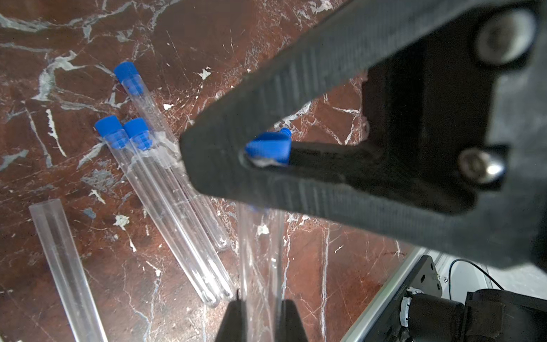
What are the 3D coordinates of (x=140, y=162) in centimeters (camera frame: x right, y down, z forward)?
(-10.5, -0.6, 18.1)

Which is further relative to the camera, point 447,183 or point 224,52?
point 224,52

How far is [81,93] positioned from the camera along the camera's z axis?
0.554ft

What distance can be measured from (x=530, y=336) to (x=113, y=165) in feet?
1.309

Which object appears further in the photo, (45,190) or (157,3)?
(157,3)

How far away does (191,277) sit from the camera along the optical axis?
19.1 centimetres

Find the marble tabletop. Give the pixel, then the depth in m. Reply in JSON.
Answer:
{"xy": [16, 144], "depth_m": 0.144}

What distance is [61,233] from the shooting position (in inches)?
5.68

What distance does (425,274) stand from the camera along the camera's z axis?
38.4 cm

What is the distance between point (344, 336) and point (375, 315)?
0.197 ft

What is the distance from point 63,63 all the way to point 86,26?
3.4 cm

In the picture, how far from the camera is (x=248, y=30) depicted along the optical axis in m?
0.267

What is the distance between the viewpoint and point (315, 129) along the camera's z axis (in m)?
0.306

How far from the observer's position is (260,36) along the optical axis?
276mm

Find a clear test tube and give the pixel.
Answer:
(260, 257)

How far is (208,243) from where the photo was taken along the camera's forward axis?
20.3 centimetres

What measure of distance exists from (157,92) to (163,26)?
0.198 ft

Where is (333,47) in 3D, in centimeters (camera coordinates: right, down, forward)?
(1.1, -2.1, 4.5)

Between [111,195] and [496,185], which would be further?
[111,195]
